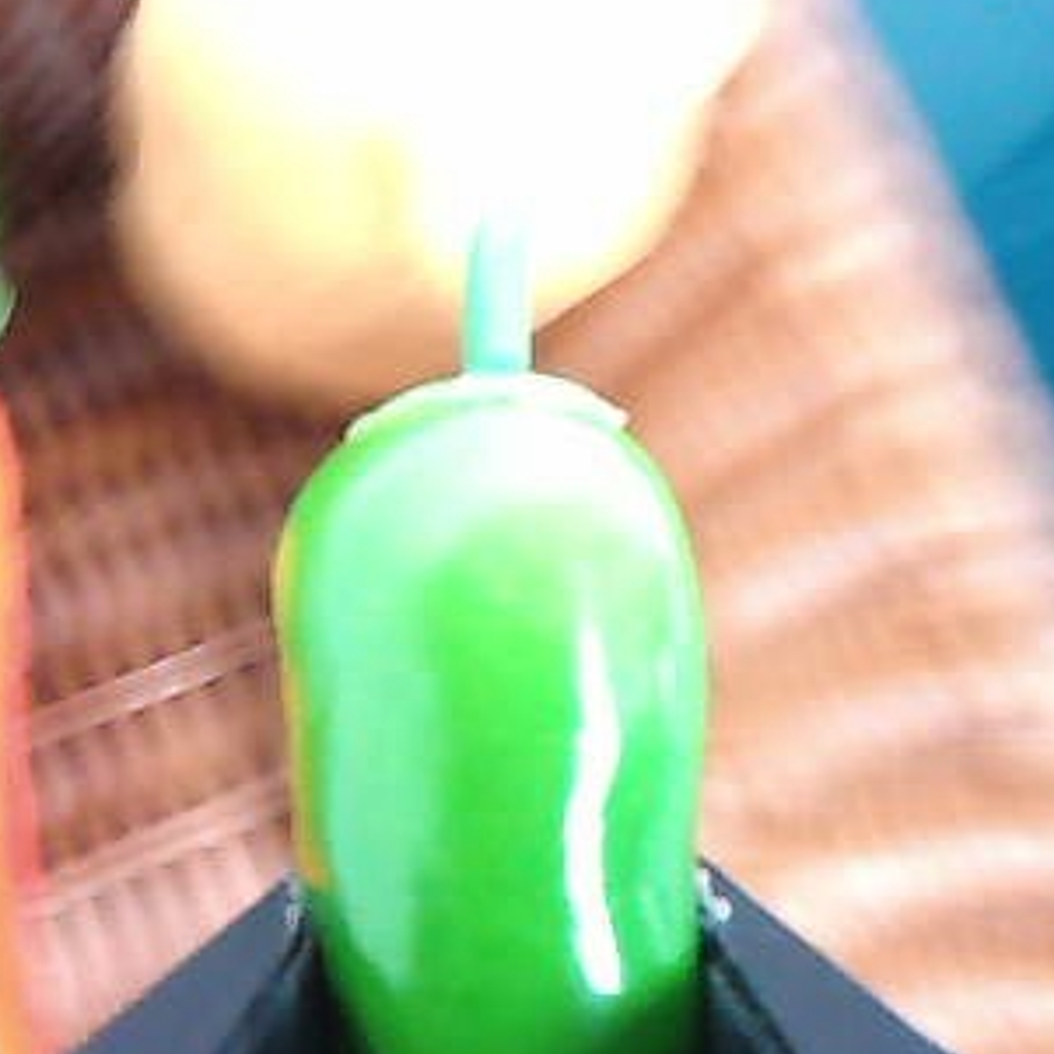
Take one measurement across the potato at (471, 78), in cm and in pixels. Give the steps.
Physical size: about 7.7 cm
Edge pixels: (117, 78), (726, 78)
Apparent size = 726 - 117 = 609 px
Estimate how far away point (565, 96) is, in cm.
18.5
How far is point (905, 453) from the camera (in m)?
0.203
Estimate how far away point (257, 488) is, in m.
0.249
